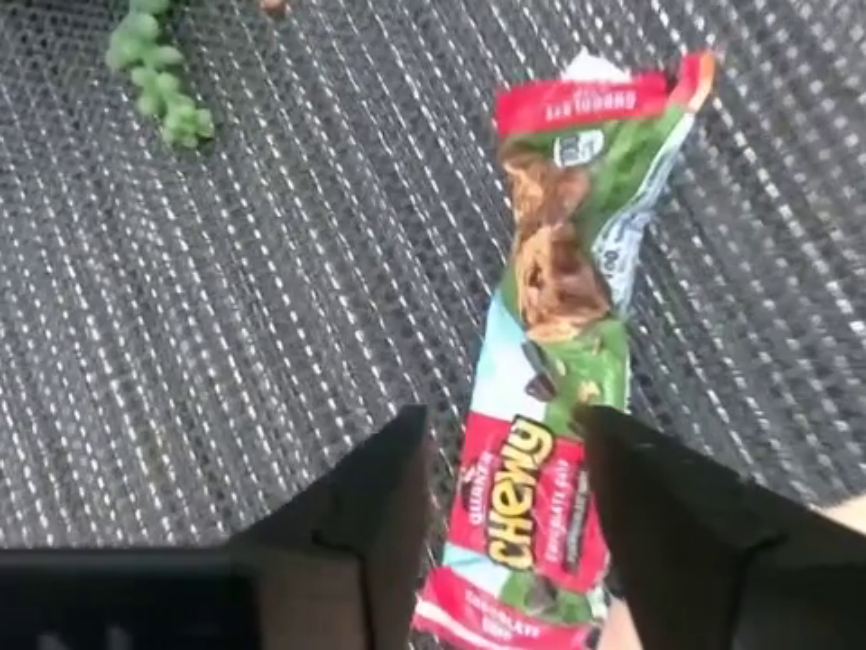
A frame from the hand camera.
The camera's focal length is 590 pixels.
- L/R offset from the fingertips to the red-and-green bar @ (x=545, y=343): Right: 0.8 centimeters.
- the red-and-green bar @ (x=545, y=343) depth along approach from the fingertips: 1.4 centimeters.
